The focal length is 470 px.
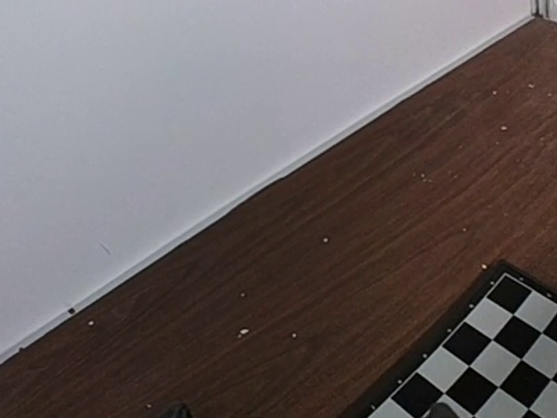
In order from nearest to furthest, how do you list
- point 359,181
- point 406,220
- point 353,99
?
point 406,220, point 359,181, point 353,99

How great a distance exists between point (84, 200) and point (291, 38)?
0.327 meters

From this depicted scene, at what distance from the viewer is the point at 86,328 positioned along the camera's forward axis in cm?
54.4

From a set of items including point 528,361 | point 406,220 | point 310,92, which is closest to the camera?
point 528,361

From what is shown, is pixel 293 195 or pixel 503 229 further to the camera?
pixel 293 195

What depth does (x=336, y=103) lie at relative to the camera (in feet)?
2.135

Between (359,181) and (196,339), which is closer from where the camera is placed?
(196,339)

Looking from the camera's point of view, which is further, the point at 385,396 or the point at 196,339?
the point at 196,339

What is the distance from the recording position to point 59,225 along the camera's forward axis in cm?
53.2

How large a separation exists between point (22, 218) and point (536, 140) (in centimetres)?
63.8

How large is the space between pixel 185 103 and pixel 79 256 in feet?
0.780

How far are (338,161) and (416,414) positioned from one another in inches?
14.24

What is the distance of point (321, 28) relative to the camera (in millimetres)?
578

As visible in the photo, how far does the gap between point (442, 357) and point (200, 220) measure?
37.5cm

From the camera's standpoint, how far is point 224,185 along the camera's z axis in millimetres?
624

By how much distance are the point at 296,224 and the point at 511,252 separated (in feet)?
0.820

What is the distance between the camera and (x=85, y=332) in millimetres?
538

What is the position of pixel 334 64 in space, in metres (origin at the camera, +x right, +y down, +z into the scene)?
(0.075, -0.198, 0.616)

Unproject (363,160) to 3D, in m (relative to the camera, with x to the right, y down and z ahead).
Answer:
(0.111, -0.063, 0.601)

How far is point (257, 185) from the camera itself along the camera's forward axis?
25.08 inches

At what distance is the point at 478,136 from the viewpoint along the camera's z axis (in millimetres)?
562

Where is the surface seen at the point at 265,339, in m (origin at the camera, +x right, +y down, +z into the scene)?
(-0.013, 0.131, 0.456)

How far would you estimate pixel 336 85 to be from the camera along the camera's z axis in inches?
24.99
